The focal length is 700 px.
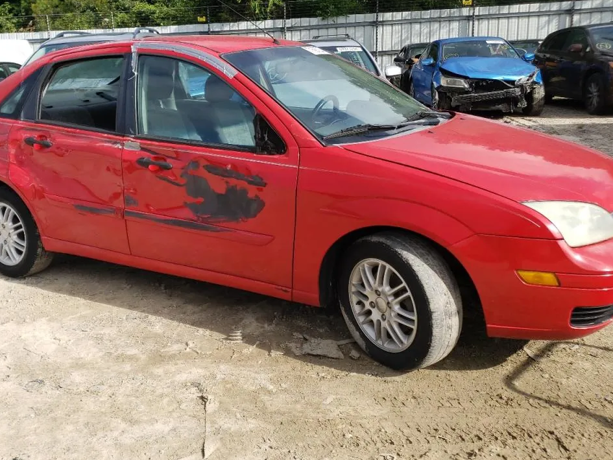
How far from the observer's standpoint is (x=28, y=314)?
4.49 meters

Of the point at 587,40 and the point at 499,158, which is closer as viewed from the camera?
the point at 499,158

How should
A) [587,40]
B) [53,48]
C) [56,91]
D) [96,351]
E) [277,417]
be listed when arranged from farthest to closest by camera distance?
[587,40] → [53,48] → [56,91] → [96,351] → [277,417]

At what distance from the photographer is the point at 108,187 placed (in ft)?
14.3

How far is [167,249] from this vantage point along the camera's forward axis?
4237 mm

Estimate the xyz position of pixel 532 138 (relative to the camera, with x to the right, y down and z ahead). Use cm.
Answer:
(132, -54, 415)

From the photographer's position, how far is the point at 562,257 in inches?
125

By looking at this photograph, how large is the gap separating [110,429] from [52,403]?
429 millimetres

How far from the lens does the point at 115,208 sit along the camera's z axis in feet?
14.3

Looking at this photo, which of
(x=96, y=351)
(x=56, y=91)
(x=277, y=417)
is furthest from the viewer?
(x=56, y=91)

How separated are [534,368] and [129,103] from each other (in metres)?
2.80

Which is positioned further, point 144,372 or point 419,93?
point 419,93

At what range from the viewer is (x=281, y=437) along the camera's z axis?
3.11m

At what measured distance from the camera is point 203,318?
436 cm

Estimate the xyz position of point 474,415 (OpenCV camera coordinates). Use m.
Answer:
(0.76, 0.84, 3.26)

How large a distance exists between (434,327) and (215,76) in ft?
6.18

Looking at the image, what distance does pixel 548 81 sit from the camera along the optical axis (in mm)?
13941

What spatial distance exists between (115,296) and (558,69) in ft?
36.7

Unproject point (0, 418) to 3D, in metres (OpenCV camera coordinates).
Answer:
(-1.47, 0.90, 3.30)

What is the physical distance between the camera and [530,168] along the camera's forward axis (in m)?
3.51

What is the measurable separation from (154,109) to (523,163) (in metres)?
2.19

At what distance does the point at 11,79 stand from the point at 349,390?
338 centimetres

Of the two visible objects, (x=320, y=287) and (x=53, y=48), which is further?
(x=53, y=48)
